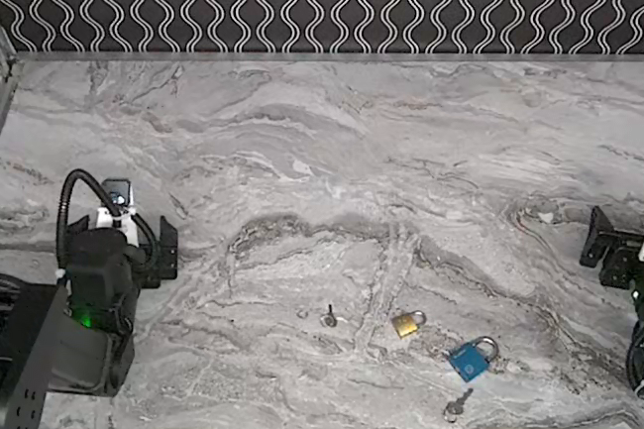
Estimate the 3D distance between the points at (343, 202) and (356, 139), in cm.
11.7
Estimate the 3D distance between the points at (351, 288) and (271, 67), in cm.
41.9
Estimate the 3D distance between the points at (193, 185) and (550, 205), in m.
0.51
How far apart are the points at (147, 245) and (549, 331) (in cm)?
50.7
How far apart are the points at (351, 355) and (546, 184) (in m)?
0.39
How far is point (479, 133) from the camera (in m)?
1.12
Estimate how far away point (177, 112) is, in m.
1.15
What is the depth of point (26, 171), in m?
1.07
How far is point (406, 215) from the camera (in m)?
1.03
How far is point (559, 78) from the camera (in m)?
1.20
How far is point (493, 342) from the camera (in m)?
0.91
